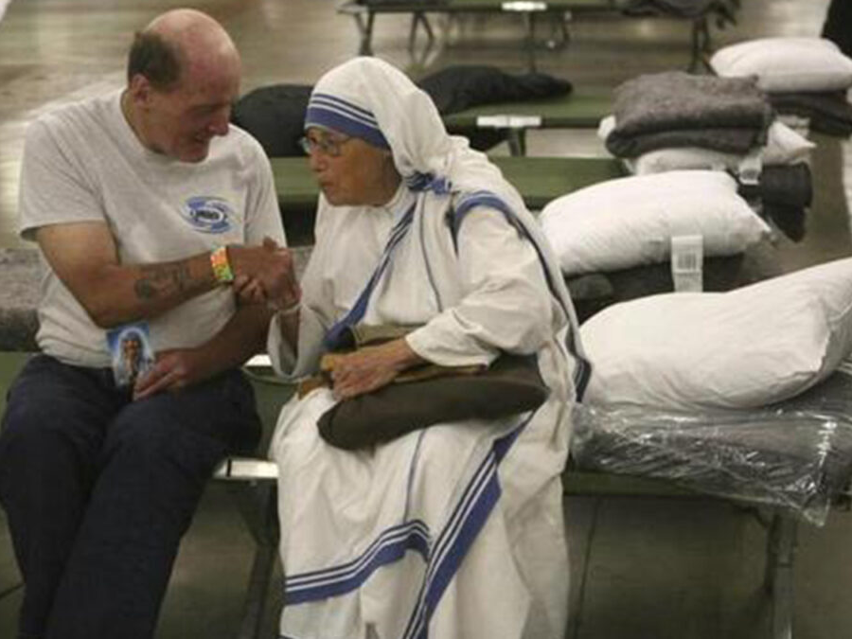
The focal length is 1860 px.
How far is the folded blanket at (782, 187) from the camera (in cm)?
496.9
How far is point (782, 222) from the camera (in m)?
5.000
